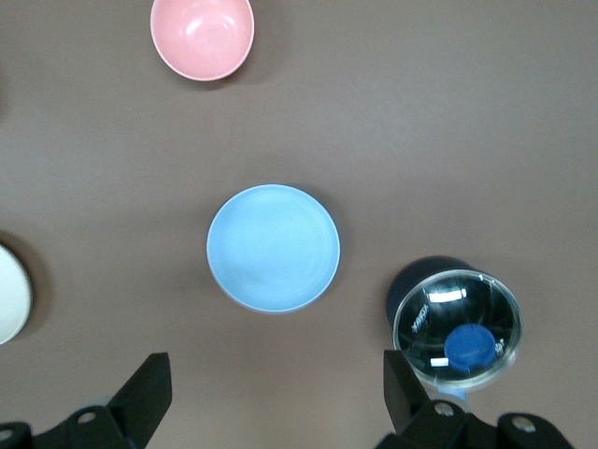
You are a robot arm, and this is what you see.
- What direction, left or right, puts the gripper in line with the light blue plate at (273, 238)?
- left
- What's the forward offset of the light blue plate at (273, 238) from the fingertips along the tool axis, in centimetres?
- 39.7 cm
